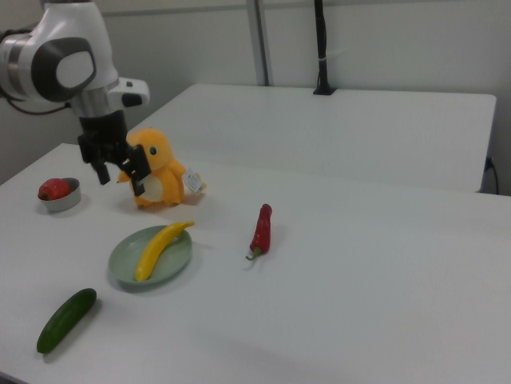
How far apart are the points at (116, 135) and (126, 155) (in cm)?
5.2
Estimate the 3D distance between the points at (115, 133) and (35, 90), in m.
0.173
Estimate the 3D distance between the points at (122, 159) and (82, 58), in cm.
21.4
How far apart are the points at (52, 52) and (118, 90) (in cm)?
13.9
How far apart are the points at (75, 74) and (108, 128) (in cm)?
13.7
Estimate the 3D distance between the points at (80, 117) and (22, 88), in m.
0.151
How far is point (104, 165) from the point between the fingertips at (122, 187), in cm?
5.8
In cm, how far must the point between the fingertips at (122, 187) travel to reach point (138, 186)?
5.9
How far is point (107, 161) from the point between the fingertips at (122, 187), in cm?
6.5
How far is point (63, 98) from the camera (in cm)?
71.7
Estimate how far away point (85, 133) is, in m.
0.842
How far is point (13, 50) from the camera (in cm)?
68.3
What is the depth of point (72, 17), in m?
0.715
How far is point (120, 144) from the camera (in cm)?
85.5
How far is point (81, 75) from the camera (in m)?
0.718
